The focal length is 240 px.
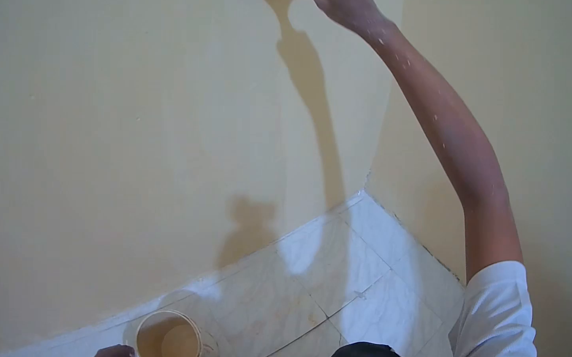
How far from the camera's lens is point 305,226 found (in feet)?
2.997

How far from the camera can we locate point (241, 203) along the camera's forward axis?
65.3cm

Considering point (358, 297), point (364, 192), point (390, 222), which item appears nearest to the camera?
point (358, 297)

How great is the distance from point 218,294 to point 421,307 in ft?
2.250

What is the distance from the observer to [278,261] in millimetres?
787

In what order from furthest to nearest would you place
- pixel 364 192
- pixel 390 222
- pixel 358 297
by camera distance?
pixel 364 192 → pixel 390 222 → pixel 358 297

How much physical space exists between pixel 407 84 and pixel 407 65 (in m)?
0.026

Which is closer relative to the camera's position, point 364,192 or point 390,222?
point 390,222

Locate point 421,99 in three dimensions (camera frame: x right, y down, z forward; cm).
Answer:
(16.3, -9.6, 25.0)

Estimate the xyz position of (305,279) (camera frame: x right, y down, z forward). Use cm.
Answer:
(6.4, 32.7, 74.0)

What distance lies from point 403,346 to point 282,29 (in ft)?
2.952

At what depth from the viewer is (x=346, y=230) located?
2.951 ft

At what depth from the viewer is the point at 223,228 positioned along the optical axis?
674 millimetres

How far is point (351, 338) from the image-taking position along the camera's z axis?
0.594 meters

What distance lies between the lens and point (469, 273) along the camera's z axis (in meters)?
0.200

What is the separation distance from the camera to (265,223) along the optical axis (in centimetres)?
76.1

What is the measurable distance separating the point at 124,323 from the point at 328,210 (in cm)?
88.2

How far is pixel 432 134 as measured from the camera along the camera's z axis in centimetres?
26.2

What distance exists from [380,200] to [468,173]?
771 mm

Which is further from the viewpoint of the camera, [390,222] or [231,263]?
[390,222]

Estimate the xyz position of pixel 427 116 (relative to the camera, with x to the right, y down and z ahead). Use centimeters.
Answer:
(17.3, -7.6, 25.5)

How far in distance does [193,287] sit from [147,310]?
0.190 m
